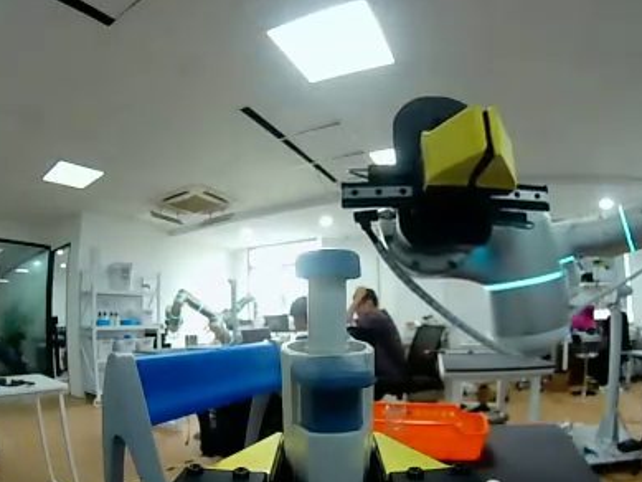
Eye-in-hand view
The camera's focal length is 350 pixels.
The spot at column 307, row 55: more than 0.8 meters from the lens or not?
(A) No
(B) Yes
B
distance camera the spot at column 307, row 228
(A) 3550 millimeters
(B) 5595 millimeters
B
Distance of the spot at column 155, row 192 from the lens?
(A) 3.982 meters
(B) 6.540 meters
A
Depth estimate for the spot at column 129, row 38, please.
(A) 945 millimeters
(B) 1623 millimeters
B
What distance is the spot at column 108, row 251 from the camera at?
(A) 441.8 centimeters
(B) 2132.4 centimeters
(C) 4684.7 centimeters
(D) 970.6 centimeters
A
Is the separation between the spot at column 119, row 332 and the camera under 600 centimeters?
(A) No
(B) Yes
B
